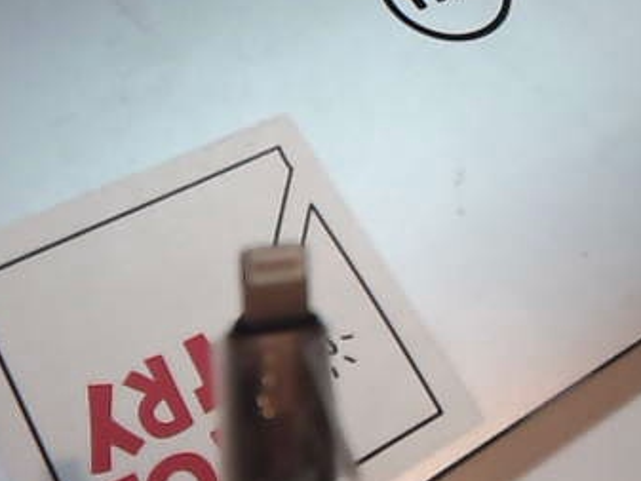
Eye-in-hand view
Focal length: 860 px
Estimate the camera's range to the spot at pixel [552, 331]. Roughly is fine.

0.20 meters

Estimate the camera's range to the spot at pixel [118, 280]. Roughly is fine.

0.20 meters

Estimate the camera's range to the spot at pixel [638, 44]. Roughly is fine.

0.25 meters

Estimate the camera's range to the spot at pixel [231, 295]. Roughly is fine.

0.20 meters

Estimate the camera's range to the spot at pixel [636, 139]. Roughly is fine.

0.23 meters

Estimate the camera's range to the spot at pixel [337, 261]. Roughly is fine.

0.21 meters

